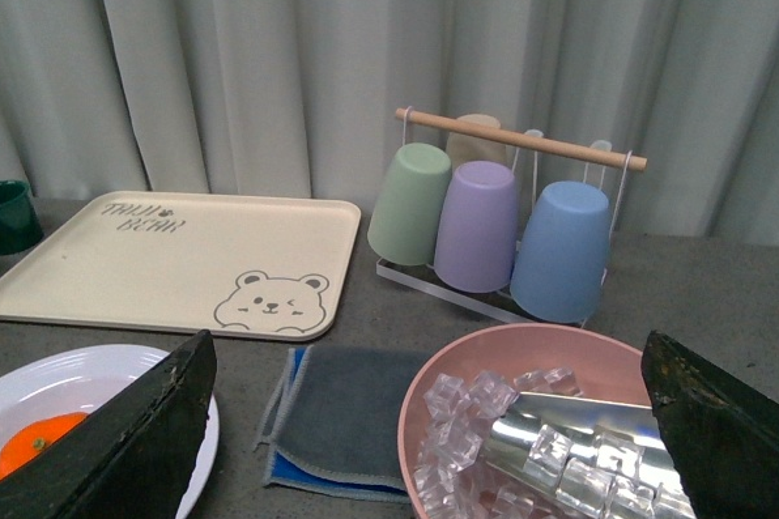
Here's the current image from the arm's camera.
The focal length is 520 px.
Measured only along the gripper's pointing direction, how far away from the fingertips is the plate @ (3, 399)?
~8.2 in.
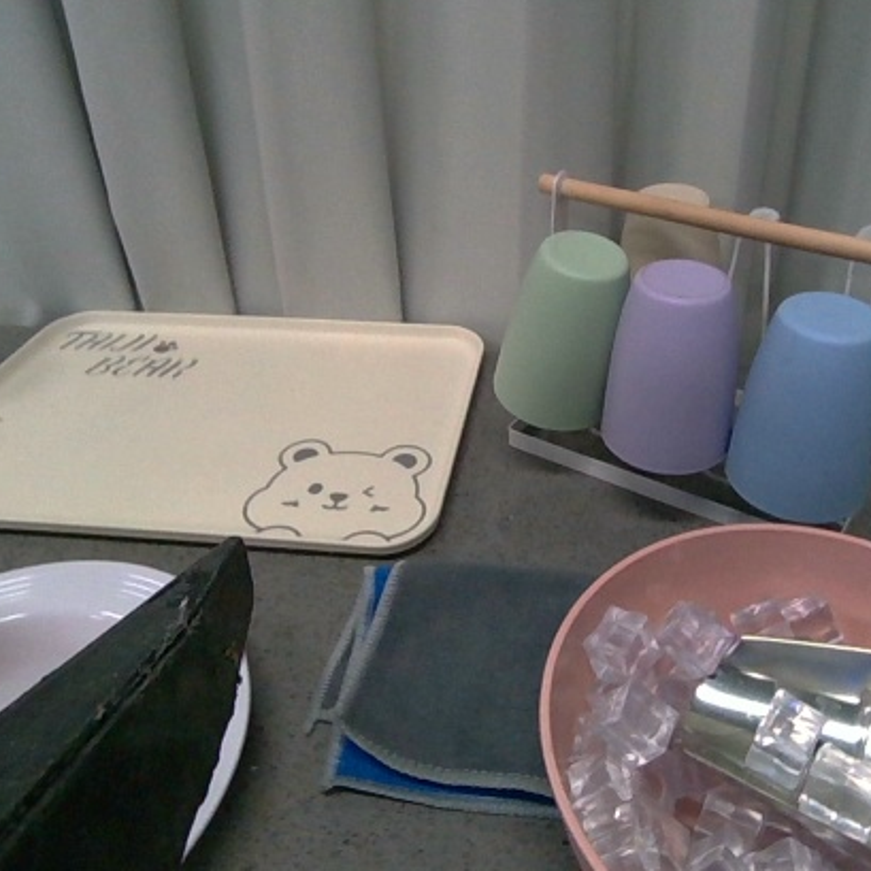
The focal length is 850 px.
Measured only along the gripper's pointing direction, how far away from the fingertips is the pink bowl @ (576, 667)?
~6.1 in.
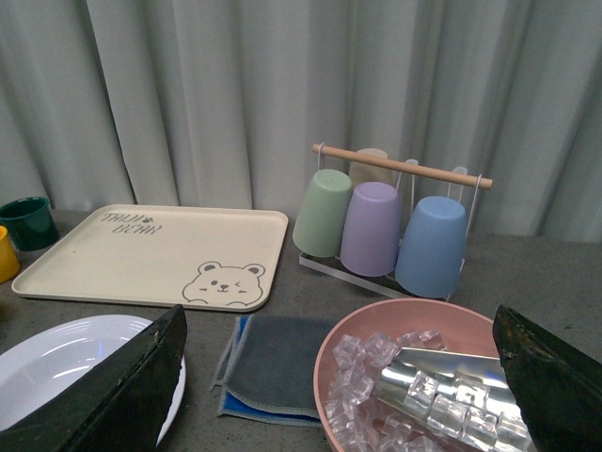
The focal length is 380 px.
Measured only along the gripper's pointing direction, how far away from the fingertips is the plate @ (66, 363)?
~8.2 in.
